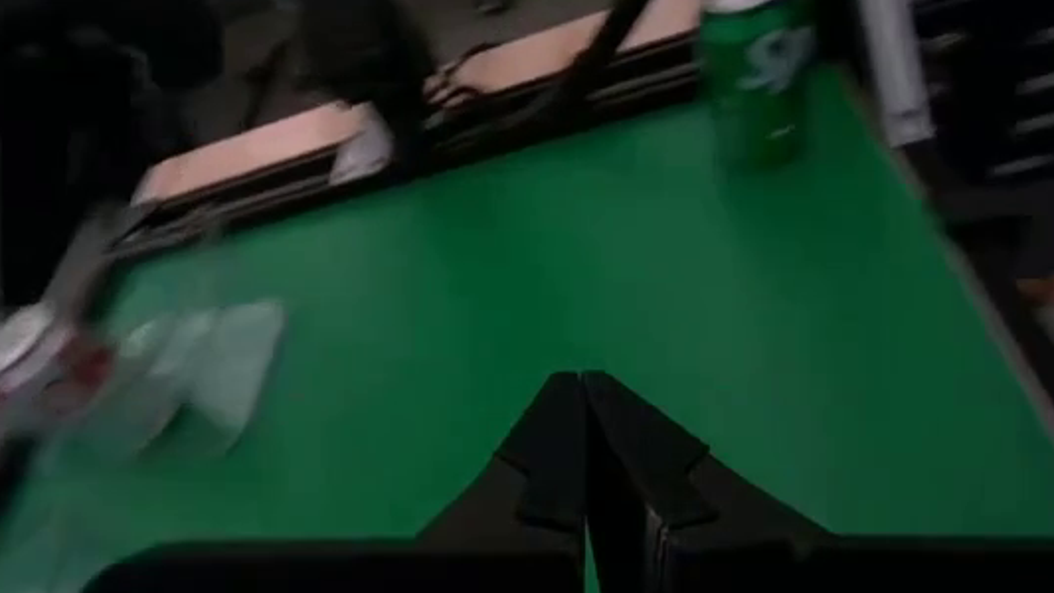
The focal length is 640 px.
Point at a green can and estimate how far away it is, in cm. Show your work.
Location: (754, 22)
Opposite edges: (702, 61), (807, 61)
Size in pixels = 807 - 702 = 105 px
Real size ≈ 6.3 cm
Distance = focal length · real size / size in pixels = 640 · 6.3 / 105 = 38.4 cm
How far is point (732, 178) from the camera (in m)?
0.45
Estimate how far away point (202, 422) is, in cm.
49.4
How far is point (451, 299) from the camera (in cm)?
48.0
